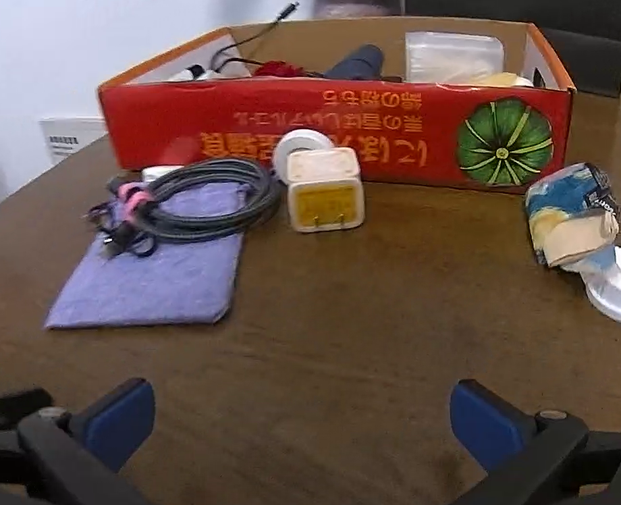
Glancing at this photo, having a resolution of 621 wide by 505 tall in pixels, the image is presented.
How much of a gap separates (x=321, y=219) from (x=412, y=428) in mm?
134

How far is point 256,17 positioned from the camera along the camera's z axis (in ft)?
2.401

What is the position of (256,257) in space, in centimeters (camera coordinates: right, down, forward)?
(-2.9, 0.3, 26.4)

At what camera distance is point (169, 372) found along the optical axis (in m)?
0.202

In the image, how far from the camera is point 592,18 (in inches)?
16.38

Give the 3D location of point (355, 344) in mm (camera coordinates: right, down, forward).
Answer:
(19, 38, 206)

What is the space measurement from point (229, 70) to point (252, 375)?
1.286 feet

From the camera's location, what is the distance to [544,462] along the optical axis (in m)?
0.071

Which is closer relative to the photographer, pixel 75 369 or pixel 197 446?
pixel 197 446

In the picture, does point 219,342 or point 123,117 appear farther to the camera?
point 123,117

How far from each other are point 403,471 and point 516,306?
0.322 feet

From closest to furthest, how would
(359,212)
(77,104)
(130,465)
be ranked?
(130,465), (359,212), (77,104)

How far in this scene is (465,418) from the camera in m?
0.117

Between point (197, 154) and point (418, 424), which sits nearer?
point (418, 424)

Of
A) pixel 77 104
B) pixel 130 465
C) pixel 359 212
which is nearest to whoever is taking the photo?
pixel 130 465

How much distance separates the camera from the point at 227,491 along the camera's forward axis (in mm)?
154

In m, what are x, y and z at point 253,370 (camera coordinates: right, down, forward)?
(-0.023, 0.048, 0.200)

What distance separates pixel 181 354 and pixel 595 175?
0.232m

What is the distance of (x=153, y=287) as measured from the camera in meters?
0.244

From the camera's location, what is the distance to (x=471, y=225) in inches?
10.60

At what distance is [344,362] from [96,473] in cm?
14.0

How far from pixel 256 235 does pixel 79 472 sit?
8.61 inches

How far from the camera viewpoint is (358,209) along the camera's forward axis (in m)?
0.269
